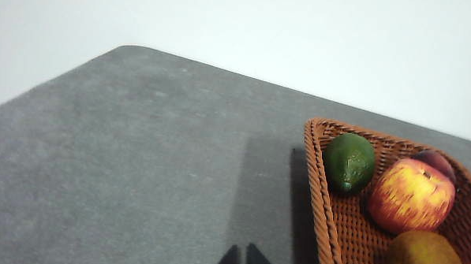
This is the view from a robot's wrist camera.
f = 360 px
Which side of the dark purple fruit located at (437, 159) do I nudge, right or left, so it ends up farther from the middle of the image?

left

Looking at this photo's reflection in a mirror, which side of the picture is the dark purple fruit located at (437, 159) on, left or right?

left

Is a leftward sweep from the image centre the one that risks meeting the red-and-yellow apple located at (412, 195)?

no

